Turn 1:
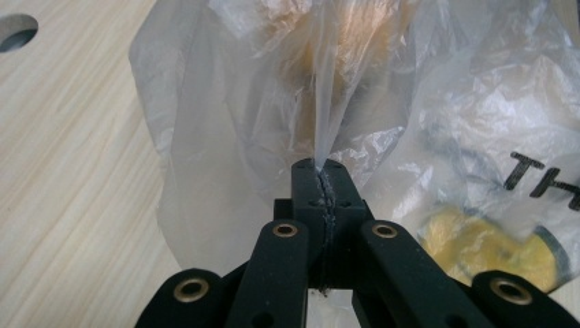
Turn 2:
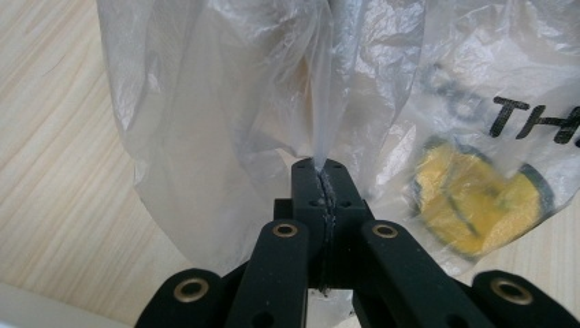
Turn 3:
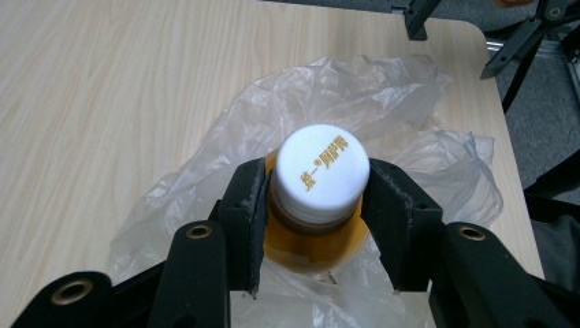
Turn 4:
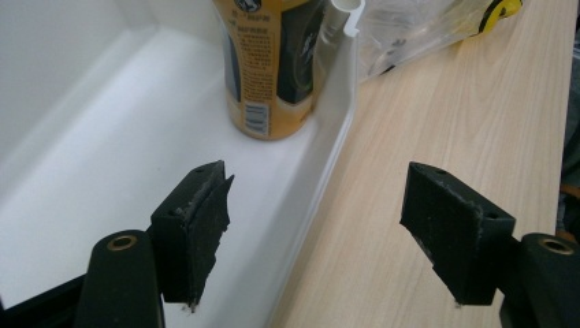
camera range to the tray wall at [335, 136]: 7.6 inches
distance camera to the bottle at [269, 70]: 6.0 inches
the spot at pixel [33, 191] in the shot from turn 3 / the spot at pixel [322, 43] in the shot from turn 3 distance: 12.3 inches
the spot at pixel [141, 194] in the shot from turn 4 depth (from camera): 7.7 inches
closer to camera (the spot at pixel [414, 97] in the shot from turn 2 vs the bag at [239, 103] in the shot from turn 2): the bag at [239, 103] in the shot from turn 2
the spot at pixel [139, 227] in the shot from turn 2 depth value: 6.9 inches
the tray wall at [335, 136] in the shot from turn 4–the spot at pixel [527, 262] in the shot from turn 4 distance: 5.5 inches
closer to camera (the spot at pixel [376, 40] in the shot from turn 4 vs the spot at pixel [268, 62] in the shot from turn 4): the spot at pixel [268, 62] in the shot from turn 4
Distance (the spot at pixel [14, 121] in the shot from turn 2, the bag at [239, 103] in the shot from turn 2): 6.0 inches
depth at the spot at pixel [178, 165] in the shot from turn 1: 8.5 inches
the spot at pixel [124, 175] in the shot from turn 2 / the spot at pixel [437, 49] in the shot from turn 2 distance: 9.6 inches
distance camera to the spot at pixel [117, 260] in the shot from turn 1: 7.7 inches
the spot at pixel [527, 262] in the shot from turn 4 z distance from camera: 2.4 inches
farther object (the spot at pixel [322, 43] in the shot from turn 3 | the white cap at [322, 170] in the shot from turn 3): the spot at pixel [322, 43] in the shot from turn 3
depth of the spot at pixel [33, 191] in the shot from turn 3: 10.0 inches
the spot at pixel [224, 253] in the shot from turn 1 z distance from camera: 7.7 inches
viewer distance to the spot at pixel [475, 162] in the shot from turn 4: 8.7 inches
